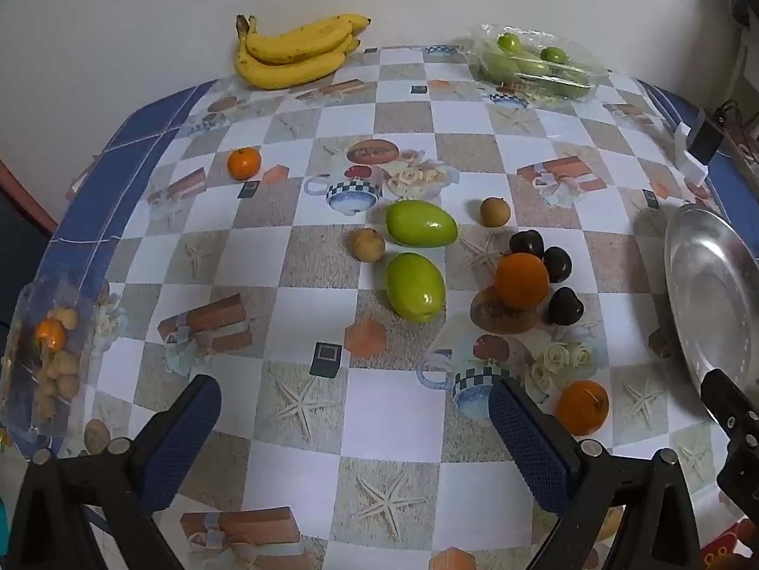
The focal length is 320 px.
> Let me know the depth of the orange located at 521,279. [cm] Reply in plain English.
20 centimetres from the camera.
> Find the depth of the counter located at 293,448. [cm] Reply in plain English.
It's about 20 centimetres away.
> what is distance of the small tangerine located at 244,162 to the camera
[cm] Reply in plain English.
I'd say 31 centimetres.
> Can you estimate how wide the tan round fruit located at 366,245 actually is (cm)? Reply in plain English.
Somewhere near 3 centimetres.
